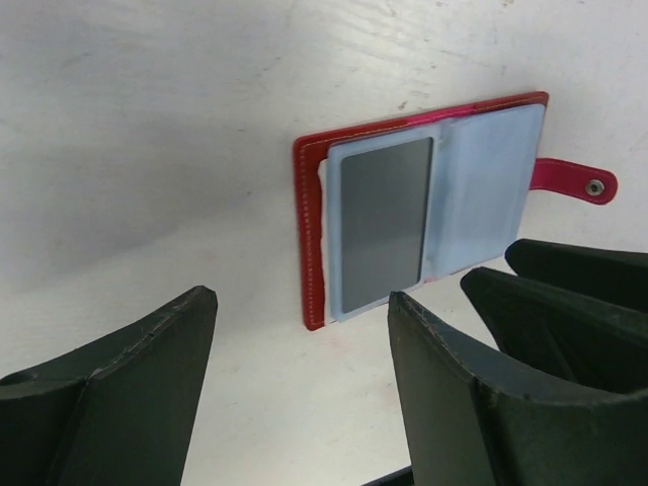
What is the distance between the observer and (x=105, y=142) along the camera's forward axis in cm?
14.7

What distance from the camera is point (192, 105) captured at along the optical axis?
157 mm

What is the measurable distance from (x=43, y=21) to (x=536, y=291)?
0.615 feet

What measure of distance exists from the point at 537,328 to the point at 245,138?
135 mm

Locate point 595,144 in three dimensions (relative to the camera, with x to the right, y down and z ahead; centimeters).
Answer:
(18.9, -6.8, 30.6)

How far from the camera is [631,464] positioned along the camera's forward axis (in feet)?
0.132

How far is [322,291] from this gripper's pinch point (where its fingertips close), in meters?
0.080

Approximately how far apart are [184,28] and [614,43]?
0.258m

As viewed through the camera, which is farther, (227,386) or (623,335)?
(227,386)

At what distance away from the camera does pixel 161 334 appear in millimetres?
99

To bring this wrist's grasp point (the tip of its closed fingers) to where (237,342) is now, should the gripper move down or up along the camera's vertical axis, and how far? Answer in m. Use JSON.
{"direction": "down", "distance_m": 0.031}

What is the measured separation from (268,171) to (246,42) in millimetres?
50

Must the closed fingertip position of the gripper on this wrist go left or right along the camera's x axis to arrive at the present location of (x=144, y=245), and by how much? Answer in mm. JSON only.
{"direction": "left", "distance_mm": 62}

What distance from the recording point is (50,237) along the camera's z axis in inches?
5.92

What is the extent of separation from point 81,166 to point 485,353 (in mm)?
137

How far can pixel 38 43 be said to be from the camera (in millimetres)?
126

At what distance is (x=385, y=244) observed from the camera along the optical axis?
23.2cm

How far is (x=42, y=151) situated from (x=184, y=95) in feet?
0.163

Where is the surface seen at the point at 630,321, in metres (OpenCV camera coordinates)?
(0.101, 0.026, 0.145)

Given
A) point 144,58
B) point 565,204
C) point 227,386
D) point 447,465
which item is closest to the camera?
point 447,465

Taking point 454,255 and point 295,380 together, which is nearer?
point 295,380

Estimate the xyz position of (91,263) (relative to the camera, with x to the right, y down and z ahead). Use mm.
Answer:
(-87, 8, 162)

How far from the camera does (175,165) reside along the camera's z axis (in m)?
0.162

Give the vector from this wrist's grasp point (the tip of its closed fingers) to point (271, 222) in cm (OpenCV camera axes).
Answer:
(-1.5, -2.8, 4.7)

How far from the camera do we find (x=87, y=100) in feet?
0.456

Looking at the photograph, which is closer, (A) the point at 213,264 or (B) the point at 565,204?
(A) the point at 213,264

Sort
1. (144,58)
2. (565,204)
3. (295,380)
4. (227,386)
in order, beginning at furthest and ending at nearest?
(565,204), (295,380), (227,386), (144,58)
